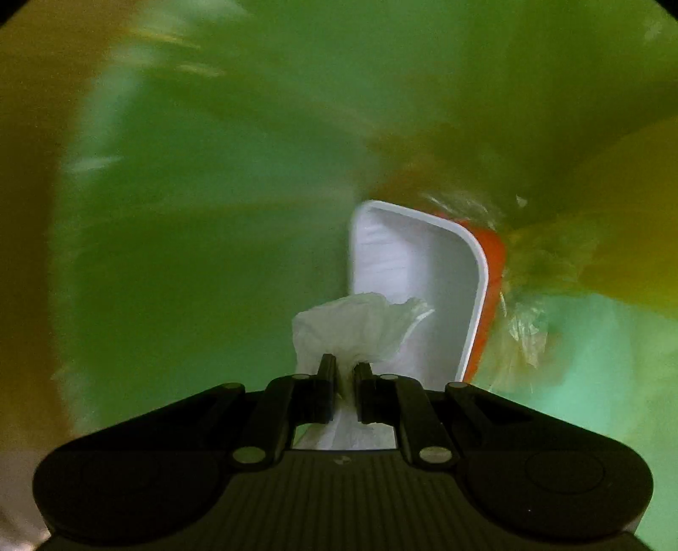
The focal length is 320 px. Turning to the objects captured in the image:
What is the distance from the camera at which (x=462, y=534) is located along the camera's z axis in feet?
0.12

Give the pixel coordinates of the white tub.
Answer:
(419, 279)

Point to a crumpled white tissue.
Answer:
[360, 326]

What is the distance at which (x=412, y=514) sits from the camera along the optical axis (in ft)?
0.14

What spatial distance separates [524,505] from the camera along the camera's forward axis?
3.9cm

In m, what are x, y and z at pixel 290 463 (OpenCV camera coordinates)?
(-0.011, 0.035, 0.056)

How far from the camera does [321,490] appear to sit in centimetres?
4.9

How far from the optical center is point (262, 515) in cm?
4.2

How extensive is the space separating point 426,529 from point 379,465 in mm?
18

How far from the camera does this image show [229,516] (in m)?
0.04

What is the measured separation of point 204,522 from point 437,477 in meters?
0.04

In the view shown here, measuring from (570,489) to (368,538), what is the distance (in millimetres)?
39

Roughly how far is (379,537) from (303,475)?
0.065ft

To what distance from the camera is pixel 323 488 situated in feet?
0.16

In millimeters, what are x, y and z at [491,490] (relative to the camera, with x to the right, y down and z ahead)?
(27, 37, 45)

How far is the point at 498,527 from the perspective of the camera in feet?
0.12
